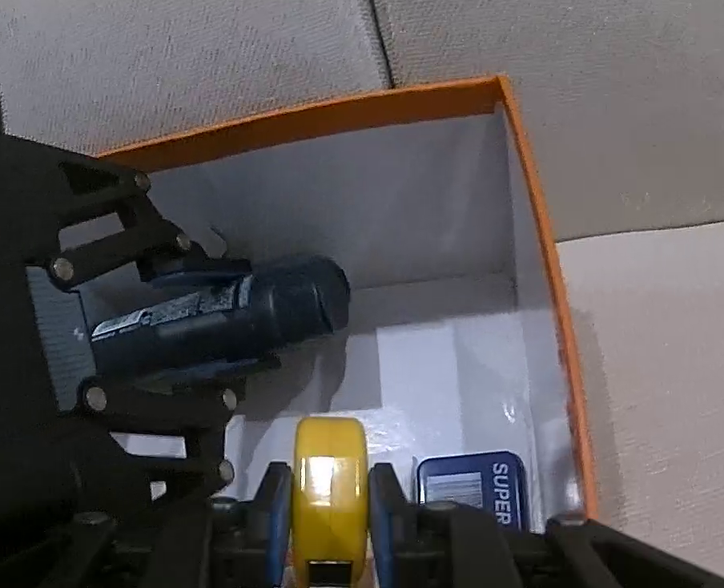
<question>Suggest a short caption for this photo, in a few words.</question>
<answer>Robot grippers working over an open box</answer>
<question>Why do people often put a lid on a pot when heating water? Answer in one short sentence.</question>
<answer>A lid traps heat, so the water boils faster.</answer>
<question>What's the camera's distance to the point at column 584, row 37?</question>
<answer>21 centimeters</answer>
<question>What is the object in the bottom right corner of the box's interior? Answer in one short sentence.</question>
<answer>It is a dark blue, rounded rectangular item with white lettering on it.</answer>
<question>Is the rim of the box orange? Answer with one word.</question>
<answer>Yes</answer>
<question>Check whether the point @ column 331, row 485 lies at a greater depth than the point @ column 483, row 485. Write 1 for yes and 0 for no.</question>
<answer>0</answer>
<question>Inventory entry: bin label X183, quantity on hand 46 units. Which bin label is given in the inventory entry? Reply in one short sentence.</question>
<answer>The bin label is X183.</answer>
<question>distance camera the point at column 178, row 102</question>
<answer>24 centimeters</answer>
<question>Can you measure the point at column 693, row 509 to the point at column 699, row 93?</question>
<answer>17 centimeters</answer>
